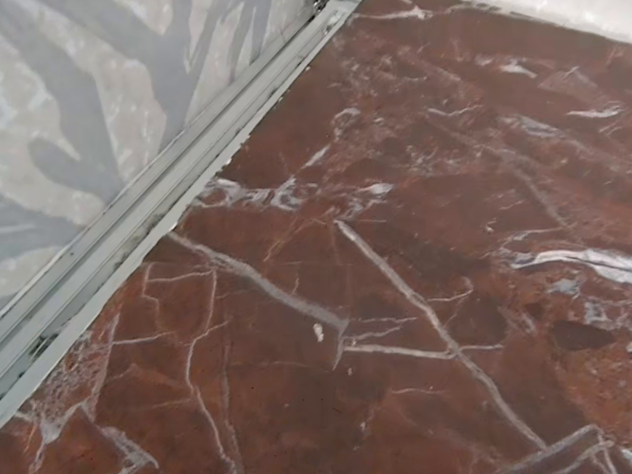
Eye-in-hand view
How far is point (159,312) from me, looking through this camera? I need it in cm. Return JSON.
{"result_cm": 26.4}
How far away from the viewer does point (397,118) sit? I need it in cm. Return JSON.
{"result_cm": 33.9}
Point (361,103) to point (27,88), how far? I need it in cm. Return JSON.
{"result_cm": 18.8}
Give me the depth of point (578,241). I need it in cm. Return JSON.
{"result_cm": 27.9}
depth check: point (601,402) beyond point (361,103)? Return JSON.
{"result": false}
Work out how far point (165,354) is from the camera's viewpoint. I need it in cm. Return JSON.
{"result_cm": 25.1}
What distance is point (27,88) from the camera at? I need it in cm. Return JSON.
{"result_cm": 29.2}
